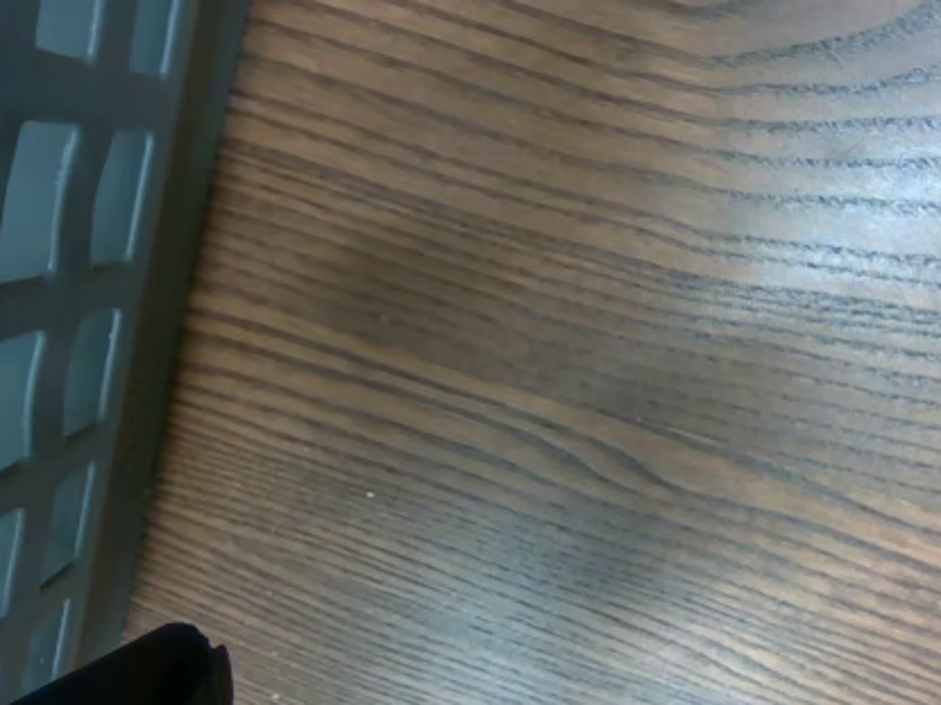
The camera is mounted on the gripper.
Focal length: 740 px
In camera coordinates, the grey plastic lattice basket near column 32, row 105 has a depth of 10.7 centimeters.
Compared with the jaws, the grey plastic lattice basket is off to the left.
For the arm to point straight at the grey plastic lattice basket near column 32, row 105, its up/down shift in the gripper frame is 6.5 centimeters up.
